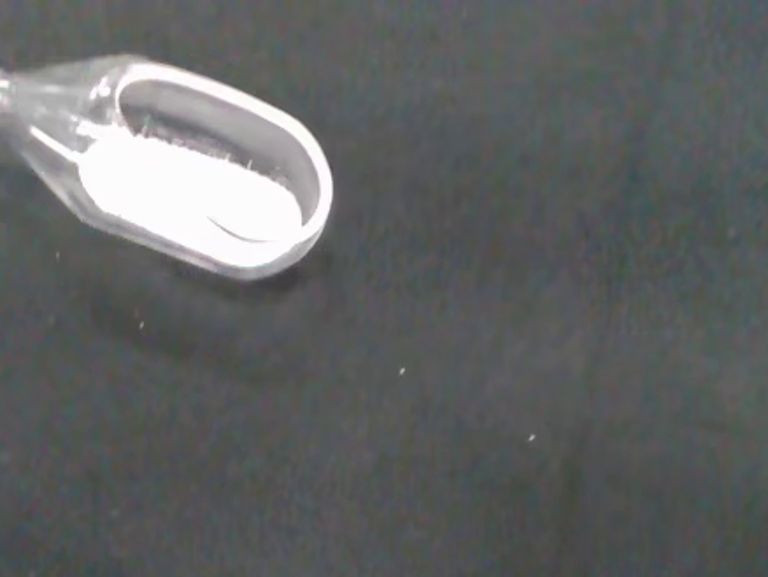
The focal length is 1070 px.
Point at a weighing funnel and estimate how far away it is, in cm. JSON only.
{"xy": [188, 165], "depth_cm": 22.5}
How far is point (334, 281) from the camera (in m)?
0.229
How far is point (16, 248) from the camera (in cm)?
22.5
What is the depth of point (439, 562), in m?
0.203
